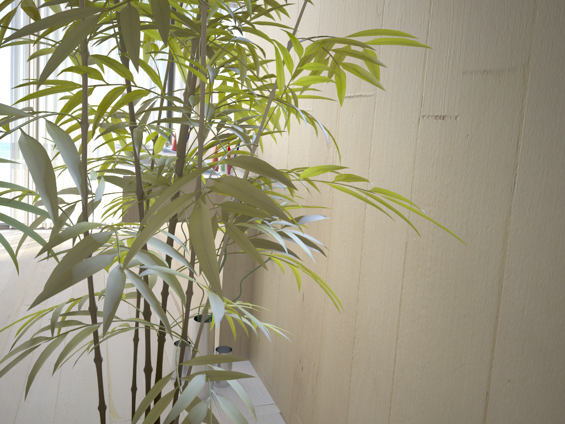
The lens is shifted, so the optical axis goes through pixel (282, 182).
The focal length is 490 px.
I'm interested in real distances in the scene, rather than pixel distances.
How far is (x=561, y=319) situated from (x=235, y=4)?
214cm

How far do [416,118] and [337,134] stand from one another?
355mm

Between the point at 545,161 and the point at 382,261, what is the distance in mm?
484

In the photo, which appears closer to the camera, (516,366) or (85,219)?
(85,219)

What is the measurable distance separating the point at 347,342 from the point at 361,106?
612 millimetres

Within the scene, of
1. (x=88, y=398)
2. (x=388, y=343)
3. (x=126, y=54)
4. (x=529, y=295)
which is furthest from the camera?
(x=88, y=398)

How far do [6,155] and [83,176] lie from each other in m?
14.4

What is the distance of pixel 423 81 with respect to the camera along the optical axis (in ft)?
3.30

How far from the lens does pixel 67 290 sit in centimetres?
275

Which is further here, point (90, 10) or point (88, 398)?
point (88, 398)

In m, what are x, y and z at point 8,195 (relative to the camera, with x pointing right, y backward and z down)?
(-7.39, -13.15, 0.35)

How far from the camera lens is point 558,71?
28.0 inches

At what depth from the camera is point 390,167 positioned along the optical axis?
1111mm

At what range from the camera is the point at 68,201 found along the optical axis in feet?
13.4

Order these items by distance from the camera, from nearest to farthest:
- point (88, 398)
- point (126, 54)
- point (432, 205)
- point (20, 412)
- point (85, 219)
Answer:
point (126, 54) < point (85, 219) < point (432, 205) < point (20, 412) < point (88, 398)

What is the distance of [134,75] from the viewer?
13.4 ft

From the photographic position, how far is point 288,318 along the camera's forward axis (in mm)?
1667

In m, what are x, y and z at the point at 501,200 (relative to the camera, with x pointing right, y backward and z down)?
(0.36, -0.80, 0.03)

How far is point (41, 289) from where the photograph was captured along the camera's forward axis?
274 centimetres

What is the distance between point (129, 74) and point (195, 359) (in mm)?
411

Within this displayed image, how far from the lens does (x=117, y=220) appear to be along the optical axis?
4251 millimetres

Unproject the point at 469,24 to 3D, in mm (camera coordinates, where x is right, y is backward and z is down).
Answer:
(339, -883, -287)

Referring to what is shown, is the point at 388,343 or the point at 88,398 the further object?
the point at 88,398
